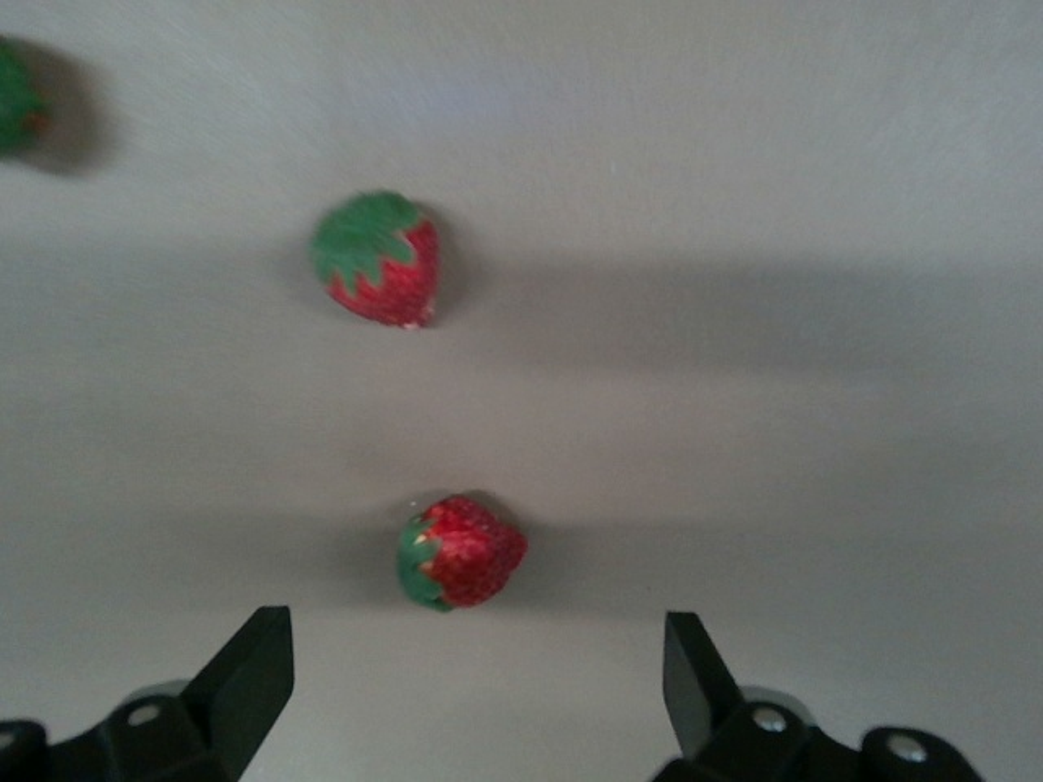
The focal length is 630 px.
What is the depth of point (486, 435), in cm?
18.9
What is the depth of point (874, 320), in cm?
17.8
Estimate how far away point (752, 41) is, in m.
0.16
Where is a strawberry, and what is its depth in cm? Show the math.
Pixel: (375, 245)
Opposite edges: (374, 193), (374, 320)
Apparent span = 320 - 193 = 127 px
True span: about 3.1 cm
Distance = focal length * true span / apparent span = 630 * 3.1 / 127 = 15.4 cm
